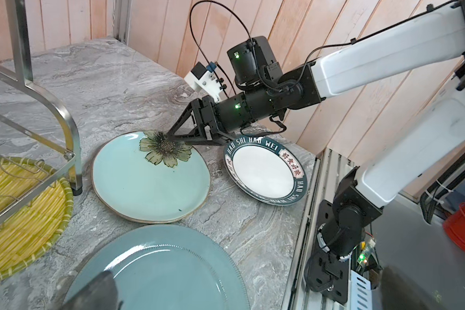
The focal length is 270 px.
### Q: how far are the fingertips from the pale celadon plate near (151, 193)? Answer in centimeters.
Straight-line range from the fingertips to the pale celadon plate near (151, 193): 40.1 centimetres.

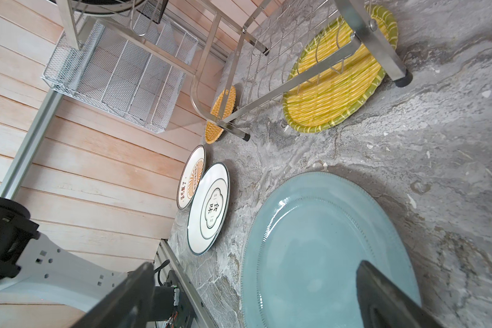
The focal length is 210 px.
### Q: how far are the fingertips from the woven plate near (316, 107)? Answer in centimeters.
Straight-line range from the fingertips to the woven plate near (316, 107): 25.8 centimetres.

